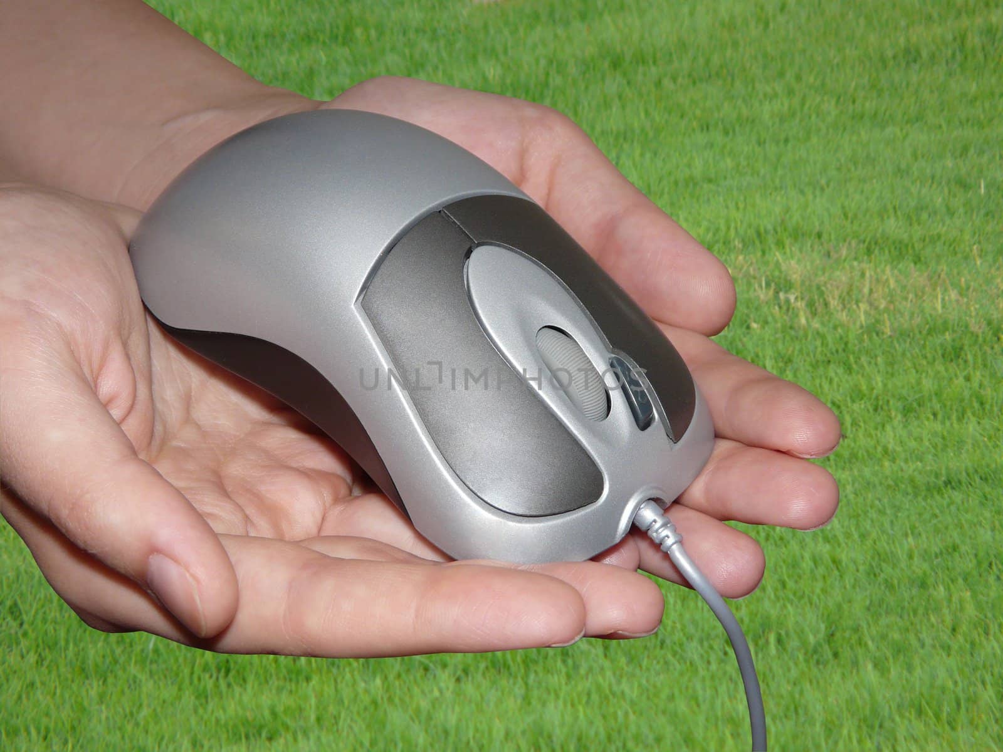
Measured in 3D, the distance from the mouse scroll wheel at (574,372) to the computer mouse at (427,331) is 28 mm.
The mouse scroll wheel at (574,372) lies at roughly 278 mm from the camera.
A string stretched from point (83,461) to point (546,124) would measure 163 mm.
distance from point (79,173) to point (519,116) is roughly 122 mm
